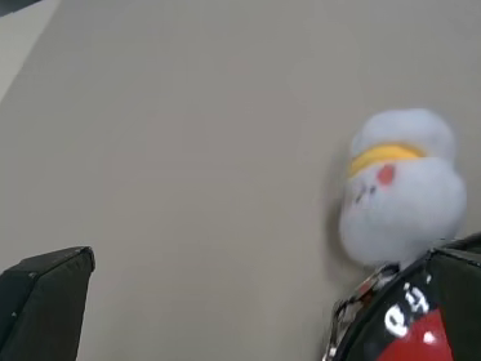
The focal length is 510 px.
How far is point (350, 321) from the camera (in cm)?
20.4
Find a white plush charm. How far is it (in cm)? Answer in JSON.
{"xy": [404, 203], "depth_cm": 19.7}
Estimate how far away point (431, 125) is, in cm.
20.7
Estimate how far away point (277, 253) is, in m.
0.245
